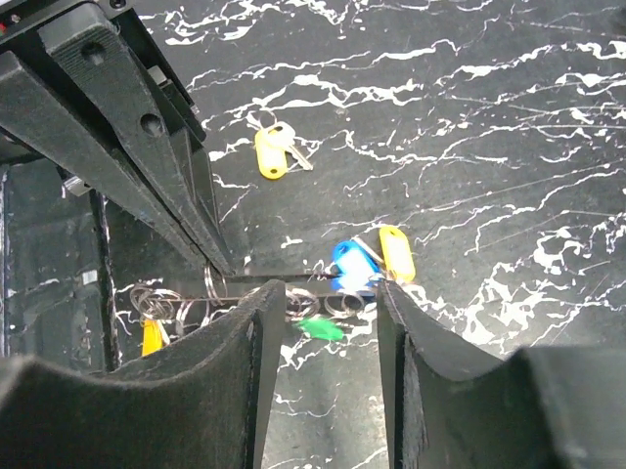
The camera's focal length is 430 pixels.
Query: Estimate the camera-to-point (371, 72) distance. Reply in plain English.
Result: The distance from the camera to point (371, 72) is 39.1 centimetres.
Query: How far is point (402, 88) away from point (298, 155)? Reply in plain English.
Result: The distance of point (402, 88) from point (298, 155) is about 11.9 centimetres.
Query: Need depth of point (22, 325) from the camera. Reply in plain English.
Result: Point (22, 325) is at a depth of 30.9 centimetres.
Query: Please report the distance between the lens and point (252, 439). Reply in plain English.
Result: Point (252, 439) is at a depth of 10.1 centimetres.
